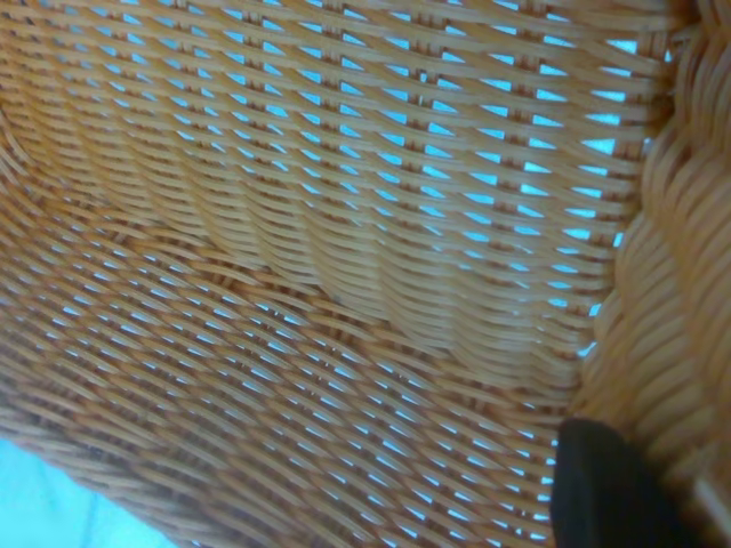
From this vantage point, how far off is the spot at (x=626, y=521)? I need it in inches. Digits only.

3.4

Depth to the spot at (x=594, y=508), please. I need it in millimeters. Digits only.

91

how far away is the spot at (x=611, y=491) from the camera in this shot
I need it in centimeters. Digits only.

9.4

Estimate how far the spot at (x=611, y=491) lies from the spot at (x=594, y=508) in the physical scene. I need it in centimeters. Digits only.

0.4

